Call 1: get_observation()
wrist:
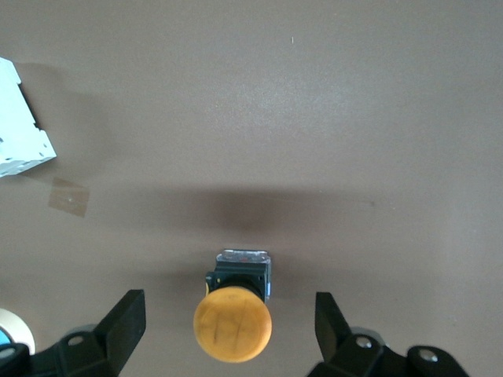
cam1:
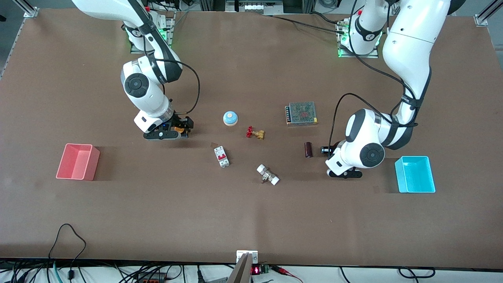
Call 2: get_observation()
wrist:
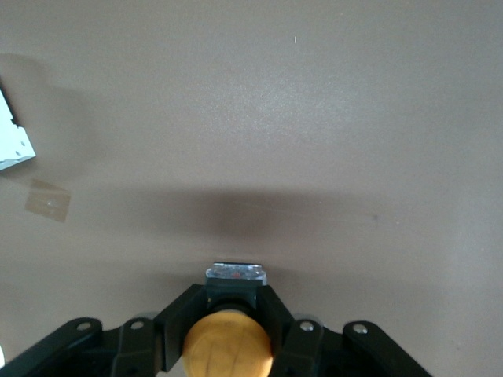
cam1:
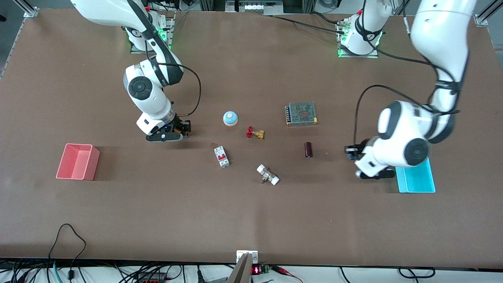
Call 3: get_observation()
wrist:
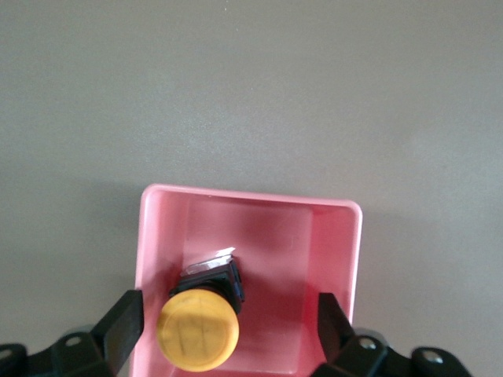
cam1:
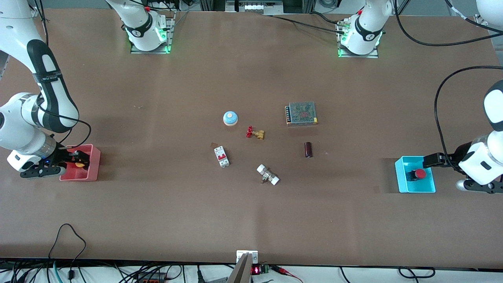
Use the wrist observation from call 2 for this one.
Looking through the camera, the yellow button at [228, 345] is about 0.127 m away.
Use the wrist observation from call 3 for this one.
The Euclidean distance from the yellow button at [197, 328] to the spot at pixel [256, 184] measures 0.107 m.
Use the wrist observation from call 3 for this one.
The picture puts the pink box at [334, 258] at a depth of 0.186 m.
